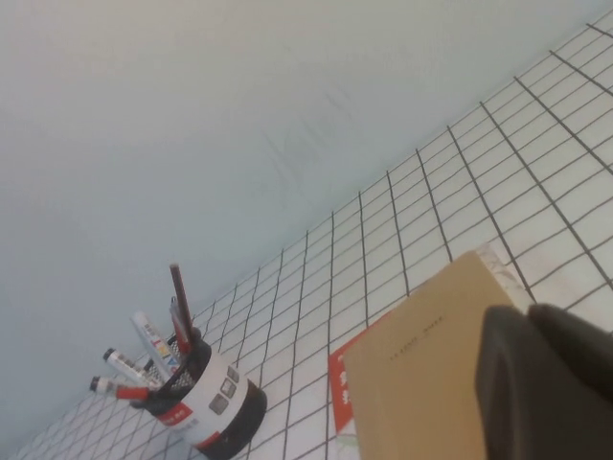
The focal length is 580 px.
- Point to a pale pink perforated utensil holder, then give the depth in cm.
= Can't see any pale pink perforated utensil holder
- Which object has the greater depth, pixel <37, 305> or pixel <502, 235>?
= pixel <37, 305>
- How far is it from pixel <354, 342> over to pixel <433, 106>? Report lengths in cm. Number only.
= 39.1
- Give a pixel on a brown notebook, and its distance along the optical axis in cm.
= <421, 383>, 39.7cm
